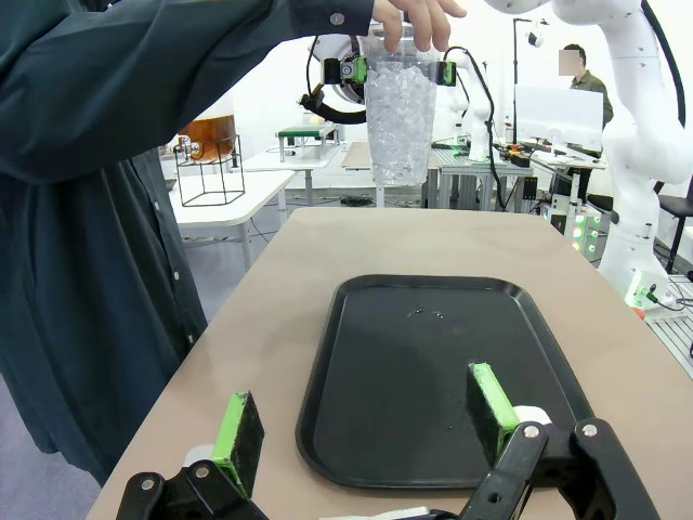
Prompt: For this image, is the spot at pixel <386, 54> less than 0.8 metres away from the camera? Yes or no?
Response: yes

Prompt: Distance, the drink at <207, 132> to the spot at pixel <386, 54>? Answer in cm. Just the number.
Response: 73.6

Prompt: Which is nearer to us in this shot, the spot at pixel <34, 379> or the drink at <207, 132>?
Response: spot at pixel <34, 379>

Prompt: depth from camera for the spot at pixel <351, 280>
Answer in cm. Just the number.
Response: 54.5

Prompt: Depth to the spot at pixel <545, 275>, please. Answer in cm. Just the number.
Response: 57.3

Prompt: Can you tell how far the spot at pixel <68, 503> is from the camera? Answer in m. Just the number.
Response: 0.911

